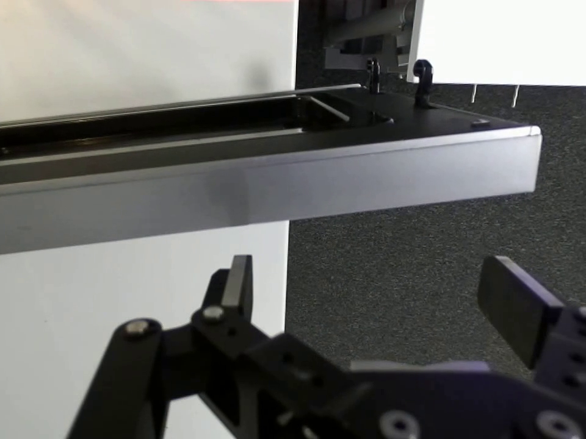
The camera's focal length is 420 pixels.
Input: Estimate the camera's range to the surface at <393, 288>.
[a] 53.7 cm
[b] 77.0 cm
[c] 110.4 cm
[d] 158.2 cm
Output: [d] 158.2 cm
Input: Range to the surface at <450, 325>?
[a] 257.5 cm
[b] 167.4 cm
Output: [b] 167.4 cm
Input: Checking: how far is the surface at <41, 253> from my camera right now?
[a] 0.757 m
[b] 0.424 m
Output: [b] 0.424 m
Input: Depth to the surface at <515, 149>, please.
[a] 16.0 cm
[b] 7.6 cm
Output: [a] 16.0 cm
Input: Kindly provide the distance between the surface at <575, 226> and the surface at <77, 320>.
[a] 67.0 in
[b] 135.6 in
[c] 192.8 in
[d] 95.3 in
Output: [a] 67.0 in
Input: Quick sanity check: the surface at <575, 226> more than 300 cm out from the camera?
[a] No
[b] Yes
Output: [a] No
